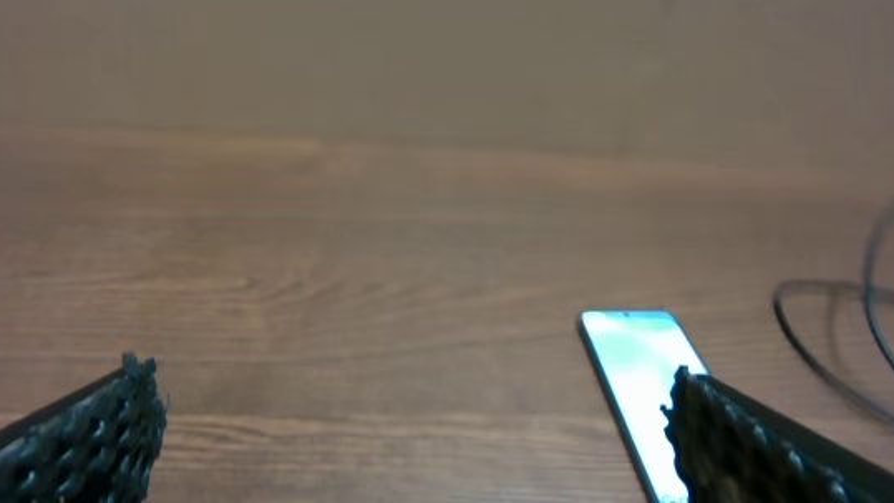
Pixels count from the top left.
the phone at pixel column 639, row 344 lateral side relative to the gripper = right
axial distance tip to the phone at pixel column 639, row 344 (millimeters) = 227
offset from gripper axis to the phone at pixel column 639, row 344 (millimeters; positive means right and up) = 154, -183
